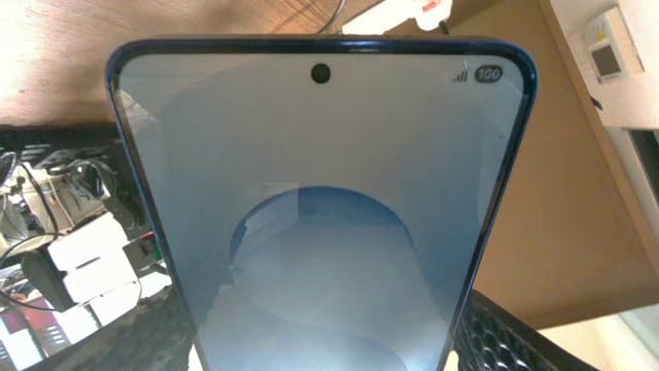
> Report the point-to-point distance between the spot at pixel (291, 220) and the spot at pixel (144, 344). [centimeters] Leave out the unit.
4.2
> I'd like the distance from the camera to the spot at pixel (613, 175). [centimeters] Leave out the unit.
78.4
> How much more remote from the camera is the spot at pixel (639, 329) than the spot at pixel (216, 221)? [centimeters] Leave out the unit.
79.9
